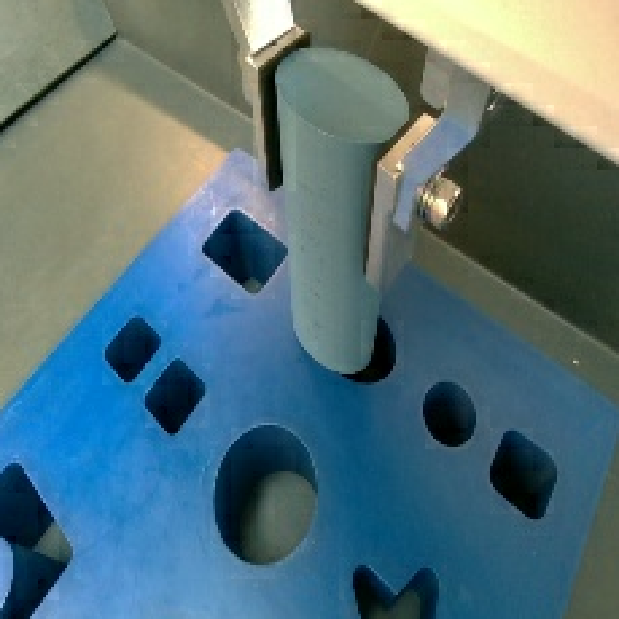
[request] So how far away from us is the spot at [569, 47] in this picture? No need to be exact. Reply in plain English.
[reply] The spot at [569, 47] sits about 0.07 m away.
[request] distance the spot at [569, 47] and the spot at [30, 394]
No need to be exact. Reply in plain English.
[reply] Straight line: 0.24 m.
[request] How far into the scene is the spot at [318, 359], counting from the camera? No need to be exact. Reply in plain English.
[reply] 0.18 m from the camera.
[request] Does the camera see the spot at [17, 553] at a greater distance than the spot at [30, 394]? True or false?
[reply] False
